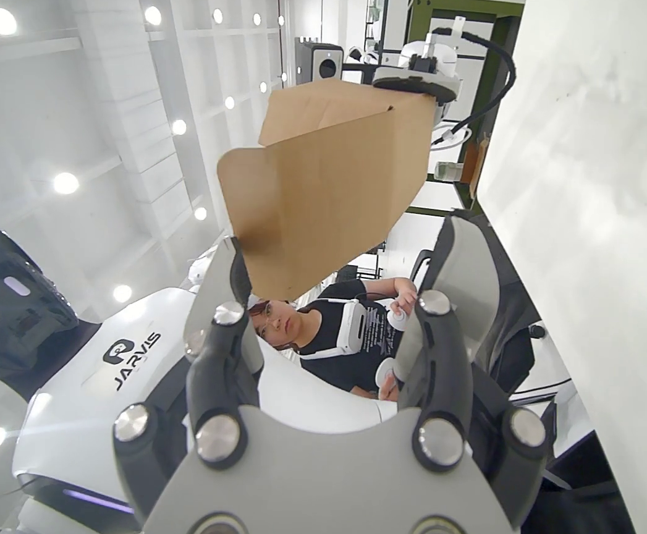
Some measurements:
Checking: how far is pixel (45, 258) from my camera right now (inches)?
Around 141.9 in.
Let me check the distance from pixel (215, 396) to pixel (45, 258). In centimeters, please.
Around 489.4 cm.
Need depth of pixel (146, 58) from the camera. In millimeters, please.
Around 3951 mm.
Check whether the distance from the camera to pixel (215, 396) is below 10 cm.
Yes.
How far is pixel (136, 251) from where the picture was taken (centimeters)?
Around 459.6 cm.
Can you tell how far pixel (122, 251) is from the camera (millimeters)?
Around 4496 mm.
